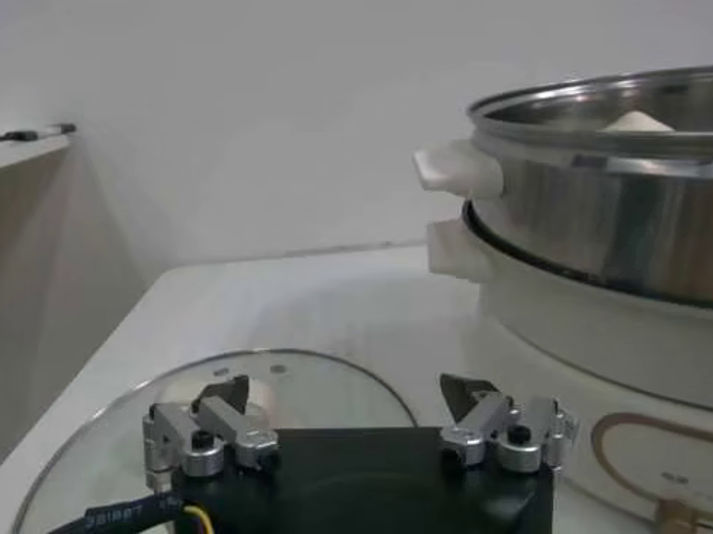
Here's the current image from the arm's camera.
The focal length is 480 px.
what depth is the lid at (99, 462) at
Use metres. 0.343
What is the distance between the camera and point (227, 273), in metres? 0.650
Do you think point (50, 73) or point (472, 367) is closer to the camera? point (472, 367)
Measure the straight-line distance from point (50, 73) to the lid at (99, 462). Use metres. 0.506
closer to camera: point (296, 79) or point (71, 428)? point (71, 428)
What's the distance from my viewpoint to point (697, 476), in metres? 0.244
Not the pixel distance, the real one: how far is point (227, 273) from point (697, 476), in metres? 0.542
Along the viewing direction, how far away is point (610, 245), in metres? 0.228
